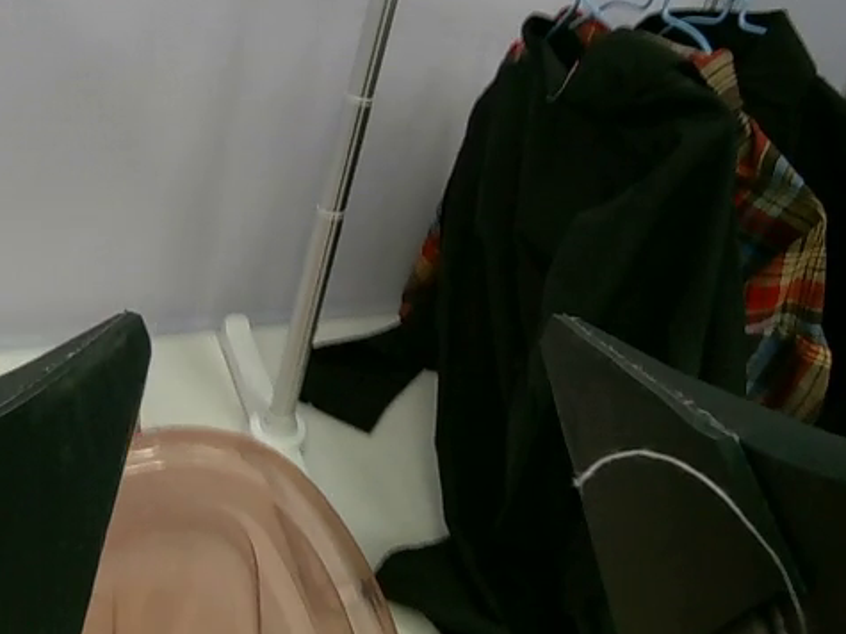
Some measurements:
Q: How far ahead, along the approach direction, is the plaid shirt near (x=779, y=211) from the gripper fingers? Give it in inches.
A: 9.0 in.
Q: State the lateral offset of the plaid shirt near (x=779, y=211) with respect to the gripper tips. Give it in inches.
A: Right: 10.9 in.
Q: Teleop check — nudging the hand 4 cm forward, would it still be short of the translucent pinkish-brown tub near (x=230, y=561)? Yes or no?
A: Yes.
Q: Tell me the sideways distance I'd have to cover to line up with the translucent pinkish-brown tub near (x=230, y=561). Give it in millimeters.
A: Left: 93 mm.
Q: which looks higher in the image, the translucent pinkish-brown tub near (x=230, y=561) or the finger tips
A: The finger tips.
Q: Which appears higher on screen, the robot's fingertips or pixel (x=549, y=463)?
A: The robot's fingertips.
